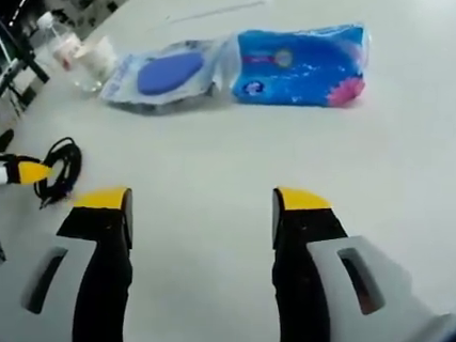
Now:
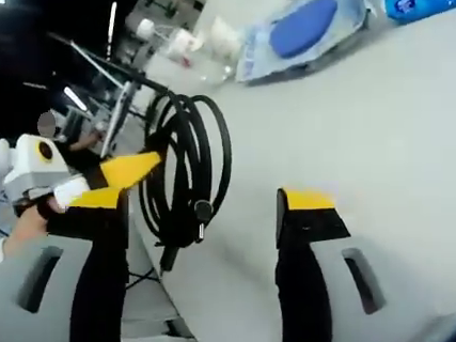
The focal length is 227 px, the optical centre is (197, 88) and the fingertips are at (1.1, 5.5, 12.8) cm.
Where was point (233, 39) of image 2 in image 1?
[111, 59]
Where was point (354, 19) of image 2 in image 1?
[202, 84]
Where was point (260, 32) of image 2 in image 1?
[134, 63]
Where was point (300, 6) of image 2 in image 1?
[175, 54]
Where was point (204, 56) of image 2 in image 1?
[82, 65]
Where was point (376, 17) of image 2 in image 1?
[220, 90]
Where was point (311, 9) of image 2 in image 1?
[181, 60]
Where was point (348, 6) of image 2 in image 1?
[207, 72]
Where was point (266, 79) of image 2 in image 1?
[122, 105]
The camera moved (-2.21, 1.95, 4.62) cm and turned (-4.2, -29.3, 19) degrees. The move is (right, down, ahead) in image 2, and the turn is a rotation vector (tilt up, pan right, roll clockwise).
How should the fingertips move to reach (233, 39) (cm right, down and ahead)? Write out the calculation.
In image 1: (111, 59)
Lens distortion: too large to triangulate
Depth ≈ 32.9 cm
Right of the camera ≈ 5.3 cm
Down from the camera ≈ -7.4 cm
From the fingertips = (right, down, depth) - fingertips = (5.3, -7.4, 32.9) - (1.1, 5.5, 12.8) = (4.2, -12.9, 20.1) cm
Would closing now pinch that exact spot? no
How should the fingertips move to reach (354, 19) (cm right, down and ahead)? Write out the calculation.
In image 1: (202, 84)
Lens distortion: too large to triangulate
Depth ≈ 16.0 cm
Right of the camera ≈ 14.0 cm
Down from the camera ≈ -6.2 cm
From the fingertips = (right, down, depth) - fingertips = (14.0, -6.2, 16.0) - (1.1, 5.5, 12.8) = (12.9, -11.7, 3.2) cm
Would closing now pinch that exact spot? no
